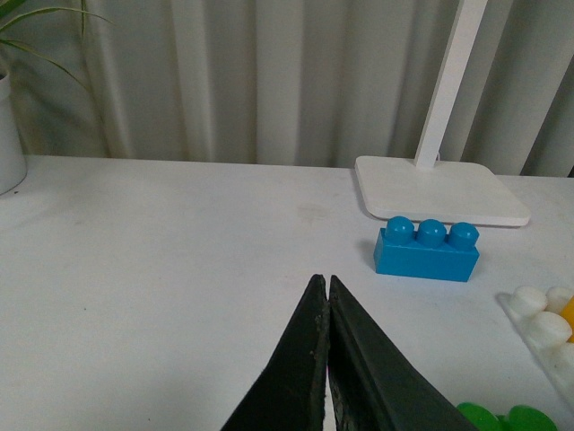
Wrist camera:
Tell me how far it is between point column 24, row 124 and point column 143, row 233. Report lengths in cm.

I get 38.9 centimetres.

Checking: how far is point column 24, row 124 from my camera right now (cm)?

Looks like 61.5 centimetres.

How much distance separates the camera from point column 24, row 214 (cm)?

Around 44.5 centimetres.

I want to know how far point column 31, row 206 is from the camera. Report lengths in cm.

Close to 46.0 centimetres.

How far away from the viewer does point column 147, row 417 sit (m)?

Roughly 0.244 metres.

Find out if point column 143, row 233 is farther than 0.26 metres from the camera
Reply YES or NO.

YES

